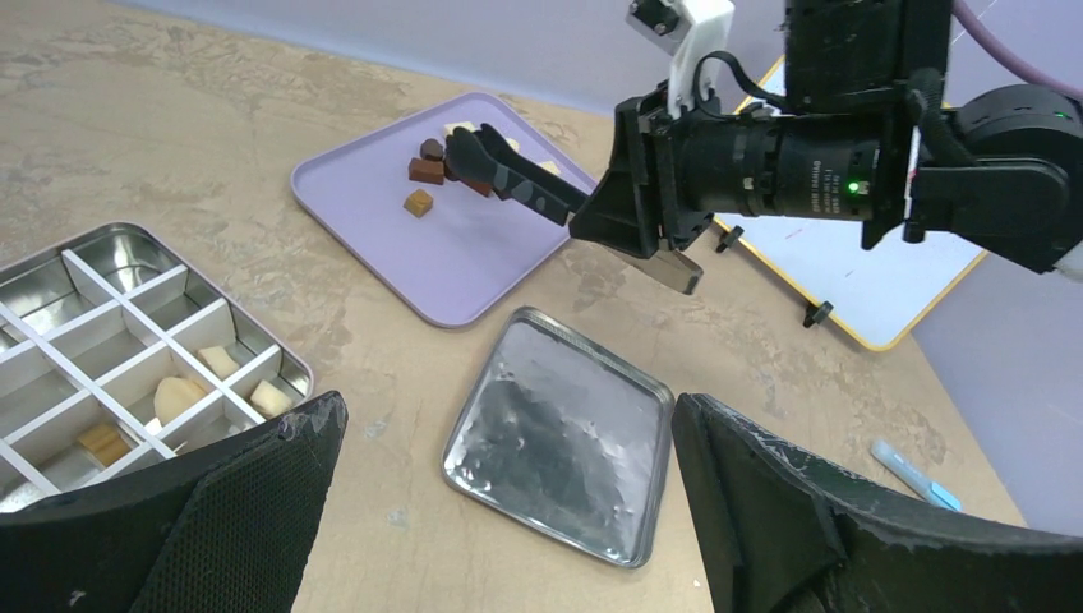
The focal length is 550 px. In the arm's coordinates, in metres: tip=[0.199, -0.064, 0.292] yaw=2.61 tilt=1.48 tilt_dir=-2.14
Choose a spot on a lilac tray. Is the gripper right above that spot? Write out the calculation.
Lilac tray: at (448, 258)
Where the gripper would land: (369, 589)
Gap right in the picture ≈ 0.020 m
Gap up in the picture ≈ 0.290 m
Picture right, in the arm's axes = (cos(yaw), sin(yaw)) = (cos(2.61), sin(2.61)) = (-0.862, 0.507)
Picture up, in the arm's axes = (-sin(yaw), cos(yaw)) = (-0.507, -0.862)
Move = gap right * picture right + gap up * picture up = 0.020 * (-0.862, 0.507) + 0.290 * (-0.507, -0.862) = (-0.164, -0.240) m
Goal = tip + move = (0.199, -0.064) + (-0.164, -0.240) = (0.035, -0.304) m
Distance to move = sqrt((-0.164)^2 + (-0.240)^2) = 0.291 m
Lined up (within 0.02 m)? 0.291 >= 0.02, so no
